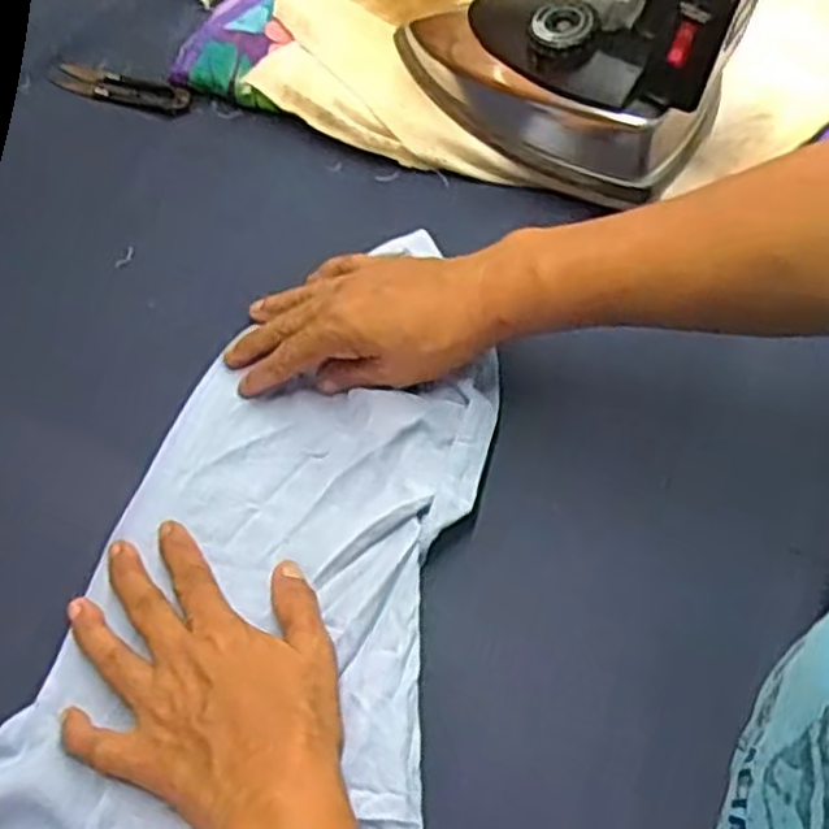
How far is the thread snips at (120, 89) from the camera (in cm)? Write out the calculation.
Endpoints: (49, 73), (191, 104)
Physical size: about 9.5 cm
Apparent size = sqrt((191 - 49)^2 + (104 - 73)^2) = 145 px
Focal length: about 880 px
Depth = focal length * physical size / apparent size = 880 * 9.5 / 145 = 57.7 cm
